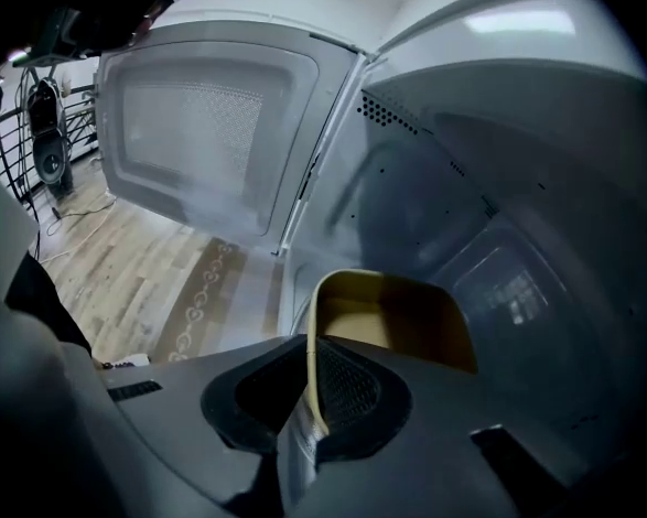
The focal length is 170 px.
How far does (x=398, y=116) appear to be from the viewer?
4.27 inches

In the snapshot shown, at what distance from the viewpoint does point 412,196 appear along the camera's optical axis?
169 mm

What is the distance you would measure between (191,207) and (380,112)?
0.814ft

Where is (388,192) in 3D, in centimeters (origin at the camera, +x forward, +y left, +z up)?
(16.6, -7.1, 7.2)

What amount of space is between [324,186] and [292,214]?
0.05 m

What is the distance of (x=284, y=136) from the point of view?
4.96 inches

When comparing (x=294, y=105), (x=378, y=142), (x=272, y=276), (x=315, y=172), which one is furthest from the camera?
(x=272, y=276)

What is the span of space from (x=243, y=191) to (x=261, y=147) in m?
0.06

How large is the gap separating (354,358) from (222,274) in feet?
0.63

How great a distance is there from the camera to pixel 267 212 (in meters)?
0.19

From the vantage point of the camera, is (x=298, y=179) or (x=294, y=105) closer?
(x=294, y=105)

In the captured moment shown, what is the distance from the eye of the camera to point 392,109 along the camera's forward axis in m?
0.10

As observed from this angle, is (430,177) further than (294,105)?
Yes

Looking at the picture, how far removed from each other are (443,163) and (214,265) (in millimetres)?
300

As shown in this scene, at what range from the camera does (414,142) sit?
0.12 metres

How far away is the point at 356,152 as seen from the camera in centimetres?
13.5

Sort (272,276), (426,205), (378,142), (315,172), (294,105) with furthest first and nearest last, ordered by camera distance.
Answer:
(272,276)
(426,205)
(315,172)
(378,142)
(294,105)

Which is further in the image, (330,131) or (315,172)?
(315,172)

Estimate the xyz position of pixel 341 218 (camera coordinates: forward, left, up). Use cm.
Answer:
(19.1, -2.1, 4.7)

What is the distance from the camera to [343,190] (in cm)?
16.4

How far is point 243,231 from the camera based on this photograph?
0.21 meters

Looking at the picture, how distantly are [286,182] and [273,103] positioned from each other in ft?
0.25

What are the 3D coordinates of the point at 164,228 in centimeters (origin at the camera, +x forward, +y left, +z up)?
(18.9, 23.8, 4.3)
